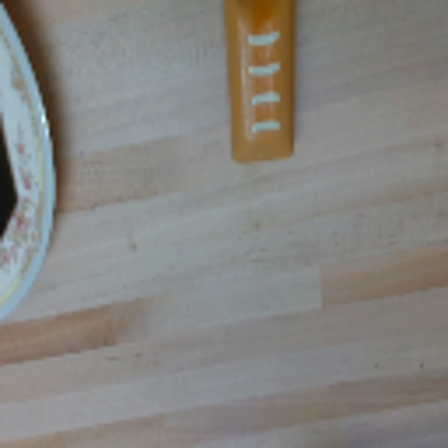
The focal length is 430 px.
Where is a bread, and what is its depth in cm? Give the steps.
Pixel: (260, 78)
Opposite edges: (229, 82), (292, 82)
Size in pixels = 292 - 229 = 63 px
True size: about 4.5 cm
Depth = focal length * true size / size in pixels = 430 * 4.5 / 63 = 30.7 cm
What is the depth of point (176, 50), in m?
0.318
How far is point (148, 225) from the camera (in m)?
0.369
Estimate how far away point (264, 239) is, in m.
0.375
